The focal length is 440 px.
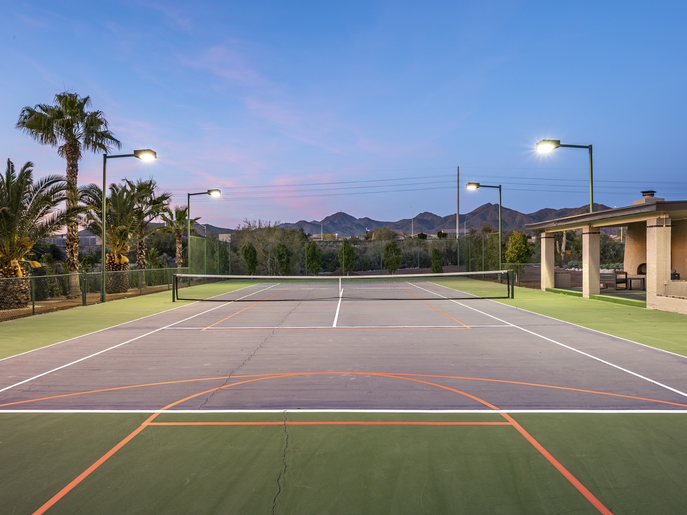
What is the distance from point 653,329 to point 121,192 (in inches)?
973

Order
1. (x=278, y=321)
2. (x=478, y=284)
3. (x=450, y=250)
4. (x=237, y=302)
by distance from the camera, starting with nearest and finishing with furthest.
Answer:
1. (x=278, y=321)
2. (x=237, y=302)
3. (x=478, y=284)
4. (x=450, y=250)

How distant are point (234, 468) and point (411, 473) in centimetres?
164

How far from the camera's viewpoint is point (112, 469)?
13.7 ft

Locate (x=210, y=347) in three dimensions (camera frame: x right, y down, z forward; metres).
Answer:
(-2.87, 1.94, 9.64)

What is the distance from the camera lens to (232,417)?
541cm

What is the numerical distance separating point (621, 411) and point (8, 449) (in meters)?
6.97

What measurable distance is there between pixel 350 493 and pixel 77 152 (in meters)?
22.5

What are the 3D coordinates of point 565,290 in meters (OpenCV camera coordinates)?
(11.14, 1.66, 21.80)

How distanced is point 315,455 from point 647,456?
3259 mm

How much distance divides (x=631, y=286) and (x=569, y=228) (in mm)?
4346

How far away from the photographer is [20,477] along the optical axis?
160 inches

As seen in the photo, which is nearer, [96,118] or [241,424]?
[241,424]

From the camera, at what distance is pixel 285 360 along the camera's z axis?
8.31 metres

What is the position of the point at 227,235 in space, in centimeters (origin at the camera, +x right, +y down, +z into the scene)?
(-1891, -362, 7304)

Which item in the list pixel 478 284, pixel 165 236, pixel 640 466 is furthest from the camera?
pixel 165 236

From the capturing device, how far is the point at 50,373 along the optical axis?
25.1ft

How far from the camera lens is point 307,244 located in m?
38.6

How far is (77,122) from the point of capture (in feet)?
68.0

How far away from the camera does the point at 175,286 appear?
21423 mm

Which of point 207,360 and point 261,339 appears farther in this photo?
point 261,339

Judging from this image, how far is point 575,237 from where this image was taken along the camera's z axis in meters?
68.7

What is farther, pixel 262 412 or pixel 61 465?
pixel 262 412
